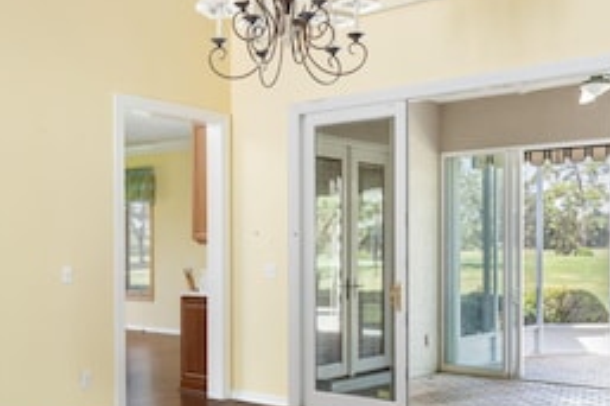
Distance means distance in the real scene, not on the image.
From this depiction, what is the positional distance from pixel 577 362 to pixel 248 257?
4.42 m

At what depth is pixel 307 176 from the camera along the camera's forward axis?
21.0ft

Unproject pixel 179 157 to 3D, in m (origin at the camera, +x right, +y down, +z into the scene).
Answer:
(-2.11, -0.73, 12.63)

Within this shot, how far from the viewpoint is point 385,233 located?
19.9 ft

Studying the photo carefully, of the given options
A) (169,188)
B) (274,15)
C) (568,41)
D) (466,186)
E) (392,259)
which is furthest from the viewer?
(169,188)

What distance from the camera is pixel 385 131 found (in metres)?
6.03

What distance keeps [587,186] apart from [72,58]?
780 cm

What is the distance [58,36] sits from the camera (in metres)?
5.64

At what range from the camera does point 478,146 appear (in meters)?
8.43

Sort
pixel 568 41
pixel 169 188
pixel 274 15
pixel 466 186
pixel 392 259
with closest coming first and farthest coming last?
pixel 274 15 < pixel 568 41 < pixel 392 259 < pixel 466 186 < pixel 169 188

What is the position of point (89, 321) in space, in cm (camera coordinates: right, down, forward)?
(-166, 92, 569)

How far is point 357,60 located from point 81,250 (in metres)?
2.64

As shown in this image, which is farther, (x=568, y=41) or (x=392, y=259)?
(x=392, y=259)

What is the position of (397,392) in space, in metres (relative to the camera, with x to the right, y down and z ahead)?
(0.72, 1.50, 5.82)

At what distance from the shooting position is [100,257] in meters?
5.81

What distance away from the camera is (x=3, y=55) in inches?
209

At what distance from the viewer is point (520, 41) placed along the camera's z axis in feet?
17.3

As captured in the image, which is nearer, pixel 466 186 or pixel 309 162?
pixel 309 162

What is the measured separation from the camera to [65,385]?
552 centimetres

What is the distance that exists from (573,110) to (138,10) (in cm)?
454

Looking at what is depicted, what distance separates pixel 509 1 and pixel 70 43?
3.20 metres

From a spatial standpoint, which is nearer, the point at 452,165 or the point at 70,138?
the point at 70,138

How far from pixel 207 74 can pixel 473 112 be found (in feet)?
10.6
